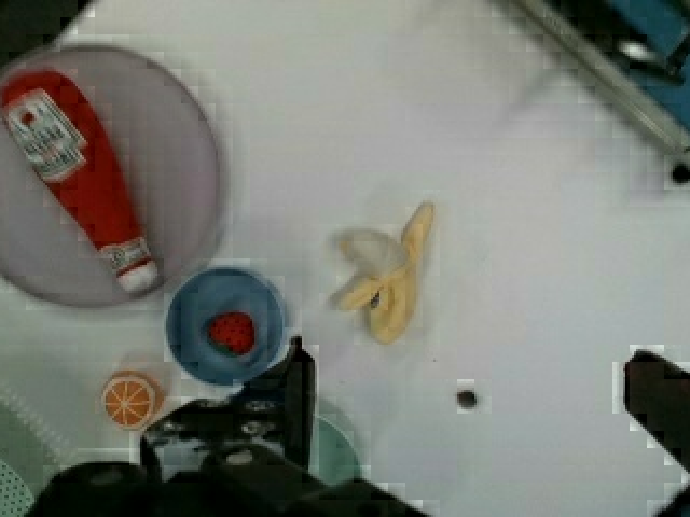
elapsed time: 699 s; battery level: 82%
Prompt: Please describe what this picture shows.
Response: The picture shows a white surface seen from above with a peeled toy banana, a red ketchup bottle on a round plate, a strawberry in a blue bowl, and an orange-slice item, with dark gripper parts at the edges.

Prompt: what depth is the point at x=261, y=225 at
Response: 24 in

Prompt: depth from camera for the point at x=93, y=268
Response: 23 in

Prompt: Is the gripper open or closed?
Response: Open

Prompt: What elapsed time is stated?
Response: The stated elapsed time is 699 seconds.

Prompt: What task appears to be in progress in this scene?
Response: Picking up or sorting toy food

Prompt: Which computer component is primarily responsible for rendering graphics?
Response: The graphics processing unit (GPU)

